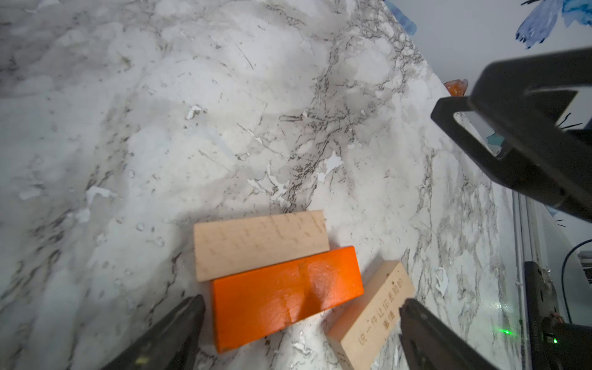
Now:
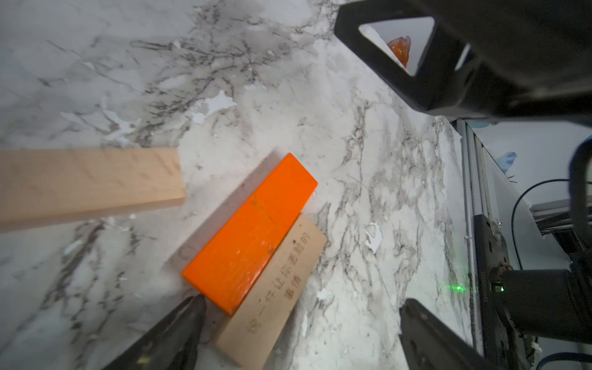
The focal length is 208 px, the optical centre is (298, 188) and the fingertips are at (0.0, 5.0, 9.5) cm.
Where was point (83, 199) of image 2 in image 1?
[279, 253]
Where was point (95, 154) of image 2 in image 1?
[282, 218]
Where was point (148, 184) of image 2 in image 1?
[310, 240]
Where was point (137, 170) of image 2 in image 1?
[303, 229]
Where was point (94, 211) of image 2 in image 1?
[284, 261]
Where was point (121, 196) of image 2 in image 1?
[297, 250]
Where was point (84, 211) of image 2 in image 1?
[280, 262]
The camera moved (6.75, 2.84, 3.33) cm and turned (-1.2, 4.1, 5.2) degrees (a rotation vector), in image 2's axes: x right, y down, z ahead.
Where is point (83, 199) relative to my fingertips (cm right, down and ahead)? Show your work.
In image 1: (279, 253)
Lens distortion: small
Without the rotation = (279, 253) rotated by (1.2, -4.1, -5.2) degrees = (270, 251)
Shift in x = 270 - 83 = 187 px
Pixels from centre = 270 - 298 = -28 px
Depth = (focal length · move right - pixels from centre · move ahead) / shift = (208 · 6.75 - (-28) · 3.33) / 187 = (1404 - (-93.24)) / 187 = 1497.24 / 187 = 8.0 cm
Right of the camera = (x - centre x) · depth / focal length = (83 - 298) · 8.0 / 208 = -8.3 cm
Down from the camera = (y - centre y) · depth / focal length = (199 - 188) · 8.0 / 208 = 0.4 cm
Offset = (right, down, depth) - fingertips = (-8.3, 0.4, 8.0) - (0.0, 5.0, 9.5) = (-8.3, -4.6, -1.5) cm
Between the fingers? no
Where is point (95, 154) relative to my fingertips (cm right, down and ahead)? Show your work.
In image 1: (282, 218)
Lens distortion: small
Without the rotation = (282, 218) rotated by (1.2, -4.1, -5.2) degrees = (270, 216)
Shift in x = 270 - 95 = 175 px
Pixels from centre = 270 - 298 = -28 px
Depth = (focal length · move right - pixels from centre · move ahead) / shift = (208 · 6.75 - (-28) · 3.33) / 175 = (1404 - (-93.24)) / 175 = 1497.24 / 175 = 8.6 cm
Right of the camera = (x - centre x) · depth / focal length = (95 - 298) · 8.6 / 208 = -8.4 cm
Down from the camera = (y - centre y) · depth / focal length = (154 - 188) · 8.6 / 208 = -1.4 cm
Offset = (right, down, depth) - fingertips = (-8.4, -1.4, 8.6) - (0.0, 5.0, 9.5) = (-8.4, -6.4, -0.9) cm
Between the fingers? no
